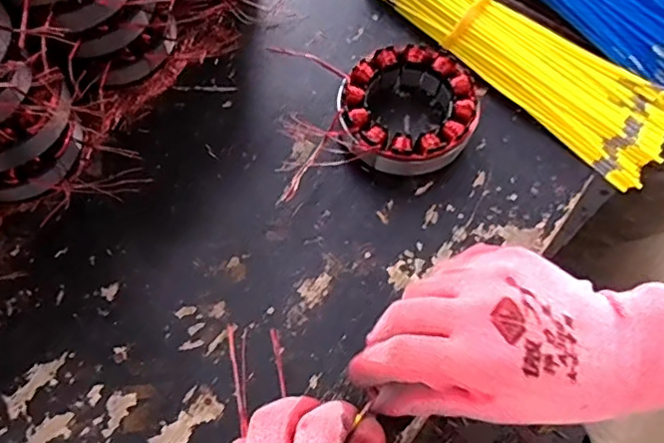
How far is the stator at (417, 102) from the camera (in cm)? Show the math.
Opposite edges: (336, 110), (480, 110)
Physical size ≈ 9.6 cm
Size in pixels = 480 − 336 = 144 px
Focal length ≈ 570 px
Depth = focal length × physical size / size in pixels = 570 × 9.6 / 144 = 38.0 cm
